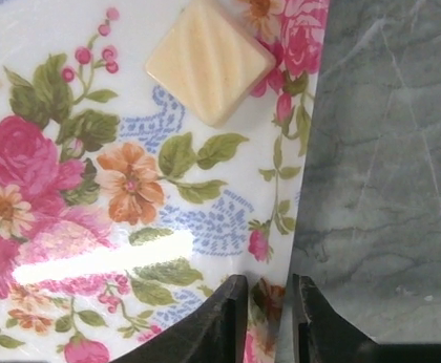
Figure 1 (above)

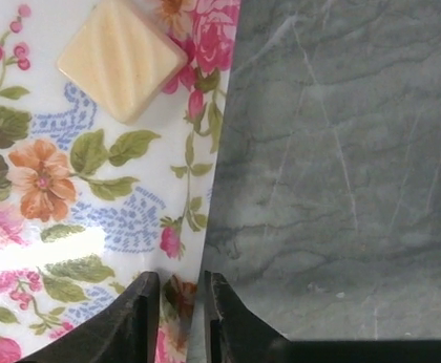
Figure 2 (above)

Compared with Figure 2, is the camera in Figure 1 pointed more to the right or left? left
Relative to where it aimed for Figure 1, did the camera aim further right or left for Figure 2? right
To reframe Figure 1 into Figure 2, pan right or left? right
